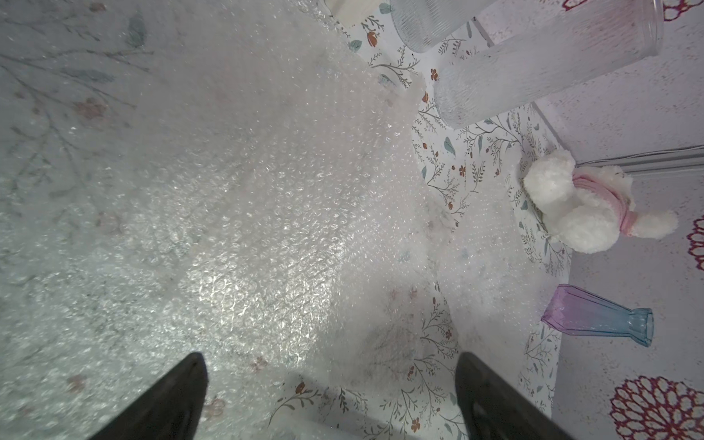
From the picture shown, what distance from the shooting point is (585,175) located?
570mm

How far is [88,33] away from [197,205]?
12.7 centimetres

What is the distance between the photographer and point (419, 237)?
0.355 metres

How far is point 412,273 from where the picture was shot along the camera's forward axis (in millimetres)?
349

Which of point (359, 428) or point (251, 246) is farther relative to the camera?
point (359, 428)

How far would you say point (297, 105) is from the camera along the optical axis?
25.3 centimetres

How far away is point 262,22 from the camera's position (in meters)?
0.233

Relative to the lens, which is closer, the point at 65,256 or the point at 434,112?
the point at 65,256

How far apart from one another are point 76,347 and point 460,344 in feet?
1.434

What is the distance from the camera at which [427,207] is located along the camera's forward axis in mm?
364

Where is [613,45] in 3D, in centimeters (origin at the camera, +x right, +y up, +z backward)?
(23.7, 14.9, -25.5)

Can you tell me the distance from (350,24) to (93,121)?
24.9 centimetres

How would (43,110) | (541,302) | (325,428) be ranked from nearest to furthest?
(43,110), (325,428), (541,302)

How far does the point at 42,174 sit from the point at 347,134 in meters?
0.241

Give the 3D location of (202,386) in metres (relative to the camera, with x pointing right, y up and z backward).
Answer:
(-0.053, -0.055, -0.090)

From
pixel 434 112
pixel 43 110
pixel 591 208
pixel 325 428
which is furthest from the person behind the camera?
pixel 591 208

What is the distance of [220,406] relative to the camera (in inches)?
8.53

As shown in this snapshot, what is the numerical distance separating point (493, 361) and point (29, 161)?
603 mm

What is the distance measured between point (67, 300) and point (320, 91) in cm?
25.7

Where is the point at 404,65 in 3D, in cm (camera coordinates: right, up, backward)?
(6.6, 18.6, -33.9)

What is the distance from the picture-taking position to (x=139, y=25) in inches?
7.13

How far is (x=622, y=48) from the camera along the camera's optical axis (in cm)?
25.4

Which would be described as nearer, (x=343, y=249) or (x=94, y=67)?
(x=94, y=67)
